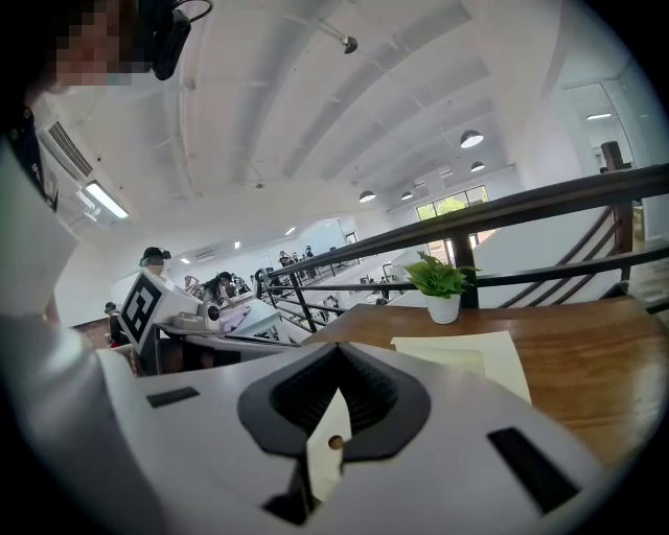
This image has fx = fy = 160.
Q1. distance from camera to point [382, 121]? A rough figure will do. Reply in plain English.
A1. In camera coordinates, point [382, 121] has a depth of 2.74 m.

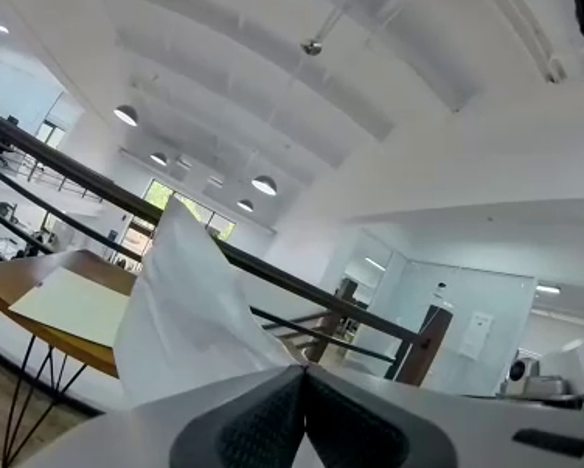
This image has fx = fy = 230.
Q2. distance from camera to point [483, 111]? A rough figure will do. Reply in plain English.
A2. In camera coordinates, point [483, 111] has a depth of 1.93 m.

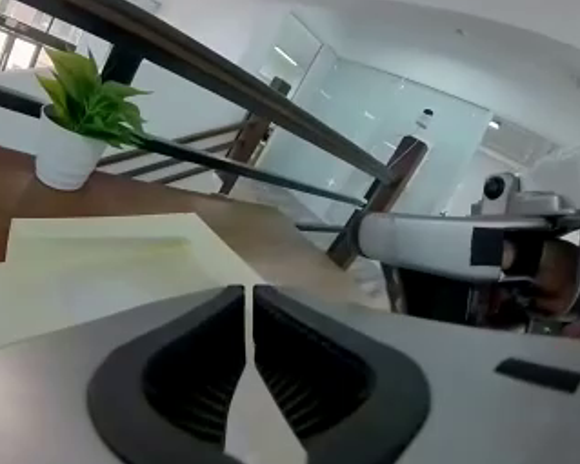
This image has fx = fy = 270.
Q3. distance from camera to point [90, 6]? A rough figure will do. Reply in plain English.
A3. In camera coordinates, point [90, 6] has a depth of 0.25 m.

